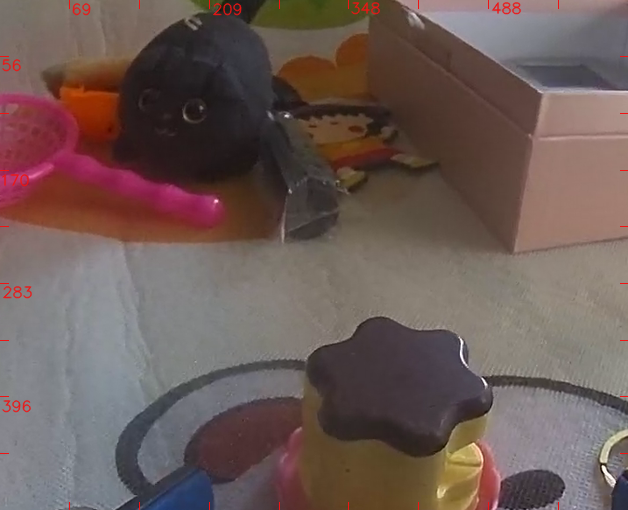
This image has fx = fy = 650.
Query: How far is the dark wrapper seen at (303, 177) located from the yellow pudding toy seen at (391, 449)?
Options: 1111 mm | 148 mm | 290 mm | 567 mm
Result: 148 mm
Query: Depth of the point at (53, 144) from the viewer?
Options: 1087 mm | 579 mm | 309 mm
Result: 309 mm
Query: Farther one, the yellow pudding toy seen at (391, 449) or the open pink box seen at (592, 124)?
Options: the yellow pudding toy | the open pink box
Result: the open pink box
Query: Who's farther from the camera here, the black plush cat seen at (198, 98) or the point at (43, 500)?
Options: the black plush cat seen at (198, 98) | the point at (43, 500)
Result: the black plush cat seen at (198, 98)
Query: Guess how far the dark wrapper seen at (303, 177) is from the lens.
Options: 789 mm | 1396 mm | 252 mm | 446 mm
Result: 252 mm
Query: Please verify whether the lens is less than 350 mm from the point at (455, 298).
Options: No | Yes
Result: Yes
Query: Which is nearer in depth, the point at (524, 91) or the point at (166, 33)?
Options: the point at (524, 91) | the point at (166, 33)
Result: the point at (524, 91)
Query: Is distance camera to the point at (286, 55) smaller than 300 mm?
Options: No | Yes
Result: No
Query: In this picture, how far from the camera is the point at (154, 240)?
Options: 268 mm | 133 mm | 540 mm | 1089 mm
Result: 268 mm
